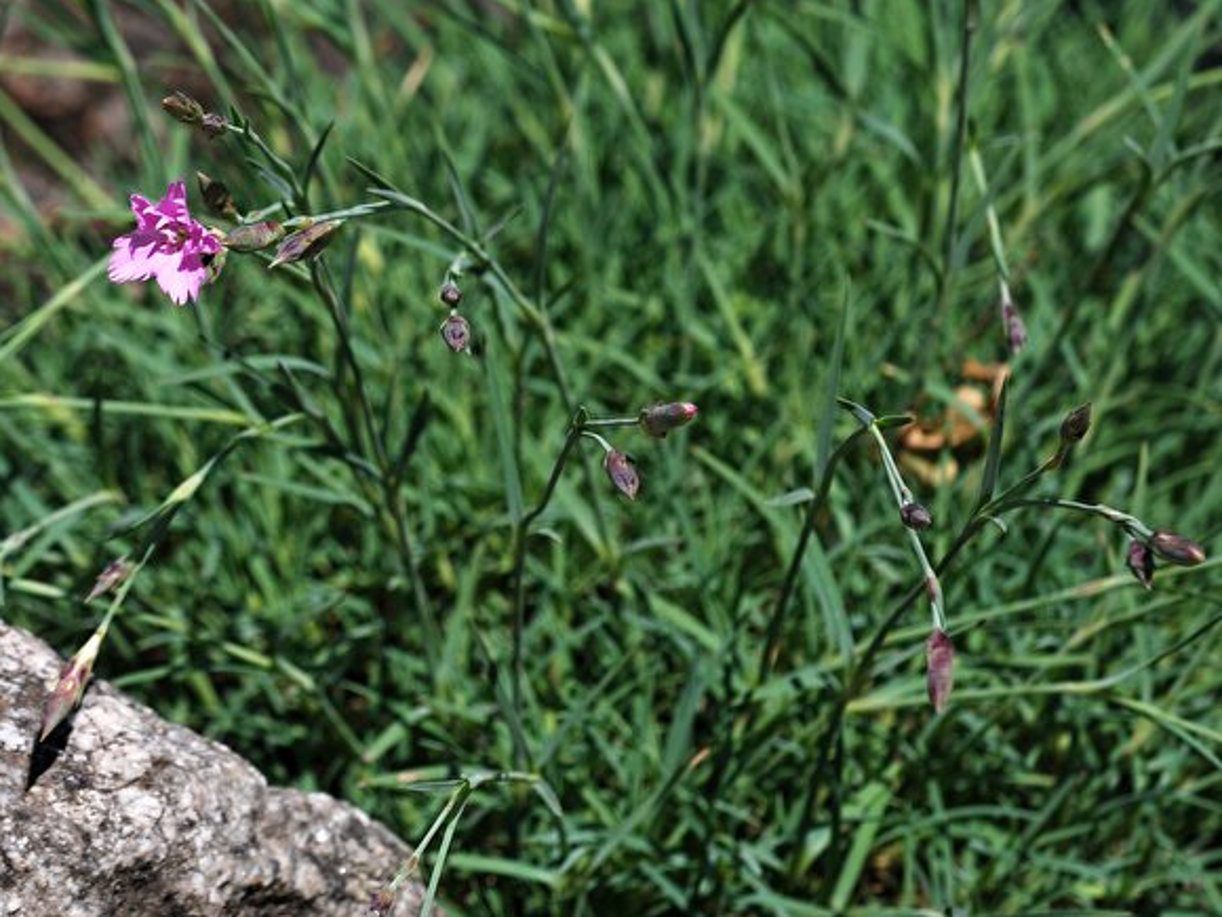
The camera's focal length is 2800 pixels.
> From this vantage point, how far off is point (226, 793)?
0.570 metres
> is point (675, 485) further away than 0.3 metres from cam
Yes
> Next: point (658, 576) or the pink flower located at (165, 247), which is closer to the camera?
The pink flower located at (165, 247)
